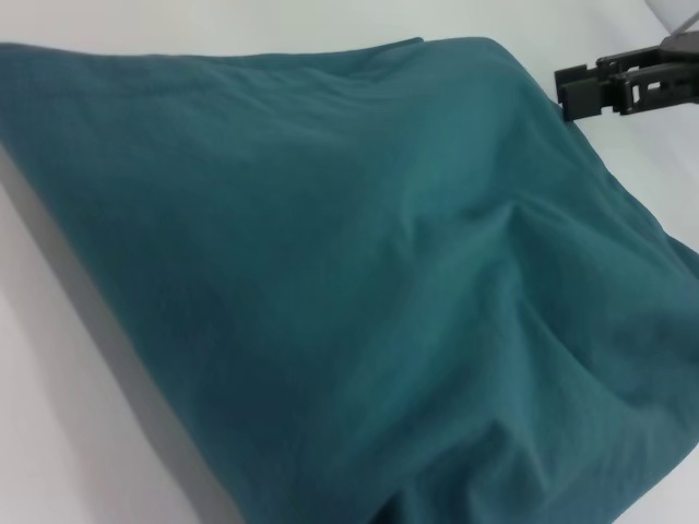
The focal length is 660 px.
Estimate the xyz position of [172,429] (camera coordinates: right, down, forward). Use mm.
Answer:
(-49, 47, 191)

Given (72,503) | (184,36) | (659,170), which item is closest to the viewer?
(72,503)

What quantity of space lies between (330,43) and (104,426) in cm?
22.6

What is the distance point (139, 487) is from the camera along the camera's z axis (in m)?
0.179

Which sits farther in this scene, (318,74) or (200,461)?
(318,74)

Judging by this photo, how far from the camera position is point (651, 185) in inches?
18.70

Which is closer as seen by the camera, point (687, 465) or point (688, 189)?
point (687, 465)

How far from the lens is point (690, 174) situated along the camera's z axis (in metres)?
0.528

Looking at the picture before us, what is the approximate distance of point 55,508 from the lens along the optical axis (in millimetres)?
165

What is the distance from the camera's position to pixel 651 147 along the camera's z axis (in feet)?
1.671

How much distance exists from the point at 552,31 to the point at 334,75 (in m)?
0.280

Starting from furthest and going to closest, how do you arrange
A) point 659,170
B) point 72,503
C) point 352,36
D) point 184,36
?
point 659,170 > point 352,36 > point 184,36 > point 72,503

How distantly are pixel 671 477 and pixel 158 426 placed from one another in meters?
0.245

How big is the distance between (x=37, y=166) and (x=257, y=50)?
12.9 cm

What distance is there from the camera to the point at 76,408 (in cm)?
18.0

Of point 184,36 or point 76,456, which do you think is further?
point 184,36

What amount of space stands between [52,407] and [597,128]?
16.25 inches

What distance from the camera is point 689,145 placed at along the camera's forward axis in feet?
1.832

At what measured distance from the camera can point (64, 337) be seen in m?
0.187

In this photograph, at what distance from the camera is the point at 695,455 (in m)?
0.332

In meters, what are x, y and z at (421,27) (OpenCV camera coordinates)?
(0.047, -0.141, 0.397)

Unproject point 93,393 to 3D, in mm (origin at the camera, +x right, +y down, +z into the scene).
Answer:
(-68, 35, 184)
